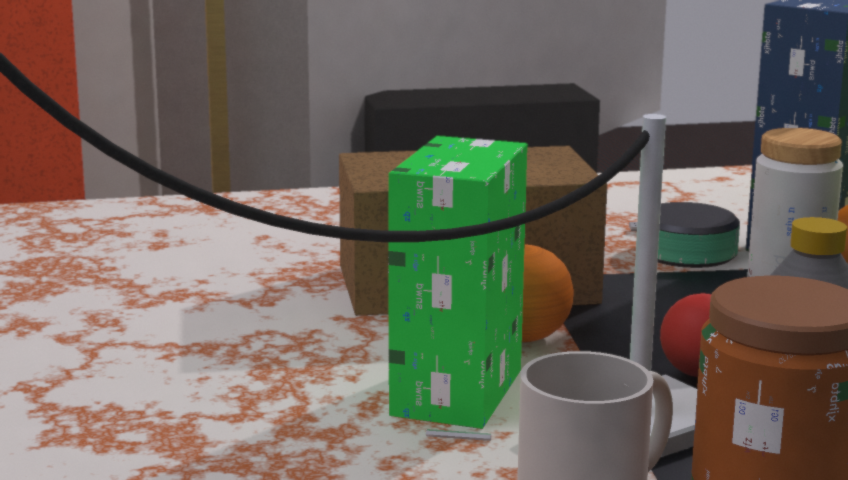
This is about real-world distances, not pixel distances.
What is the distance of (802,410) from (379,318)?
0.444 meters

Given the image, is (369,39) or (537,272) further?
(369,39)

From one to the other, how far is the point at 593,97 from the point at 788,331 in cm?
366.3

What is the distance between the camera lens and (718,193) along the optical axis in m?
1.431

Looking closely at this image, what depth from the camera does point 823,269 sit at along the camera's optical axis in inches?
31.90

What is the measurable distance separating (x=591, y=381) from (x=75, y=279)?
53.4 cm

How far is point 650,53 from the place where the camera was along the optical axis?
5.882 metres

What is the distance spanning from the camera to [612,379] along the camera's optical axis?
31.20 inches

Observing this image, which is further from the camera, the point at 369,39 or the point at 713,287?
the point at 369,39

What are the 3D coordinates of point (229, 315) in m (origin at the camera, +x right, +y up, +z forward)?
(-0.147, -0.057, 1.101)

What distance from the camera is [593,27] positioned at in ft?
17.837

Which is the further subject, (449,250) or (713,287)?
(713,287)

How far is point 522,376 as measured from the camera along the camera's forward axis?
2.502 feet

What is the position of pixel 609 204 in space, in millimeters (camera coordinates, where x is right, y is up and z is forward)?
(178, 34, 1392)

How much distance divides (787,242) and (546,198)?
18.2cm

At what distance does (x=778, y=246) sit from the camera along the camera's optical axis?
1.087 meters

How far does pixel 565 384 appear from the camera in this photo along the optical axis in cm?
79.8
